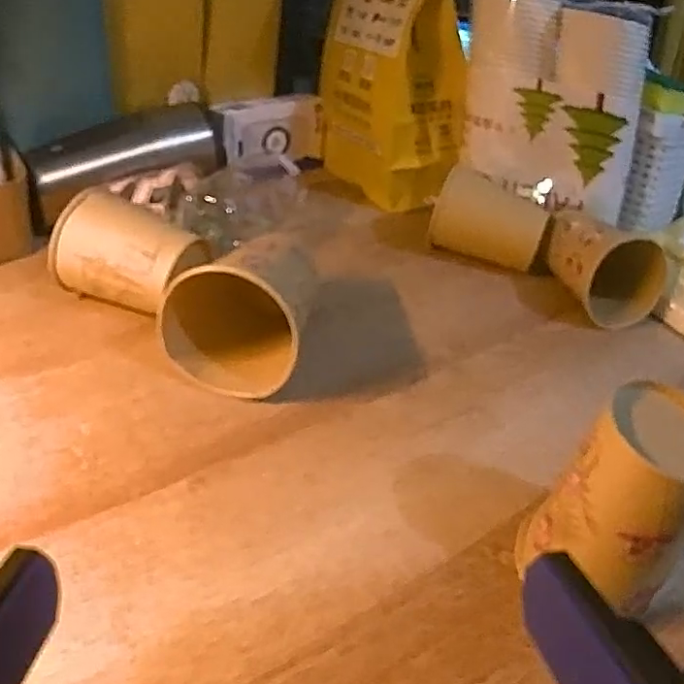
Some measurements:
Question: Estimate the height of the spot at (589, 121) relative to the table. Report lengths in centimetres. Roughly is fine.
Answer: It's 13 centimeters up.

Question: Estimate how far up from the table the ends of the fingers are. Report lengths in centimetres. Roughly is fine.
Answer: The drop is 9 centimeters.

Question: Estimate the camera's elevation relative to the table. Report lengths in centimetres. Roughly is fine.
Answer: It's 20 centimeters up.

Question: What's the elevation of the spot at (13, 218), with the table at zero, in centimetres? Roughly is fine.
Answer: Its height is 3 centimeters.

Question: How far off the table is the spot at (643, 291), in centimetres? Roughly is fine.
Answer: It's 3 centimeters up.

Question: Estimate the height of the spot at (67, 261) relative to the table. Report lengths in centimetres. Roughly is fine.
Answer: Its height is 4 centimeters.

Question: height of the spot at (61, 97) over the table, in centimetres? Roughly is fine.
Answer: It's 10 centimeters up.

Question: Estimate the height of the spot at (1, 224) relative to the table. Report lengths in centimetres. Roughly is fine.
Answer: Its height is 3 centimeters.

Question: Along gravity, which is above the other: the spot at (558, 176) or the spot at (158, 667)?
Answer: It's the spot at (558, 176).

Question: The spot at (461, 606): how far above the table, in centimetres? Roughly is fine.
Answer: Its height is 0 centimeters.

